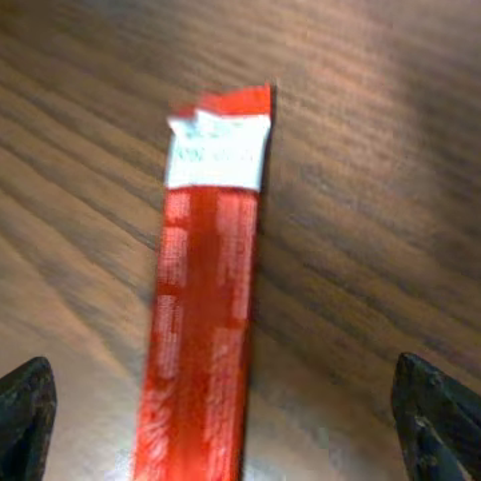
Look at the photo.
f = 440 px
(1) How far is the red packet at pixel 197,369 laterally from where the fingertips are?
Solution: left by 0.6 centimeters
